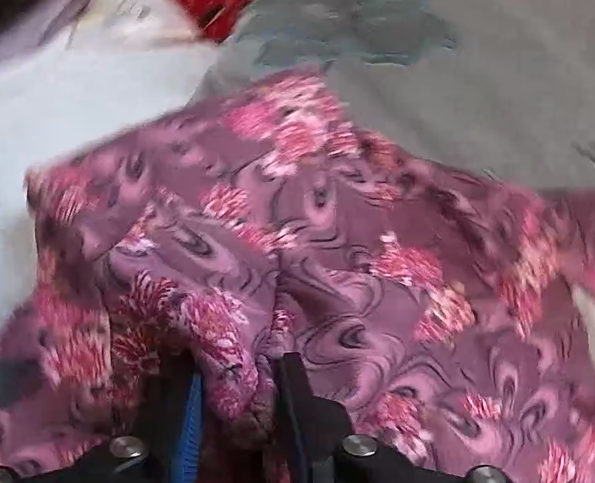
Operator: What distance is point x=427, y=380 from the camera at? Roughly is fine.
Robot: ~6 in
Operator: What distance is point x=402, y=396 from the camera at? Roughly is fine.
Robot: ~6 in
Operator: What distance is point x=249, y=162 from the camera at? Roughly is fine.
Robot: ~8 in
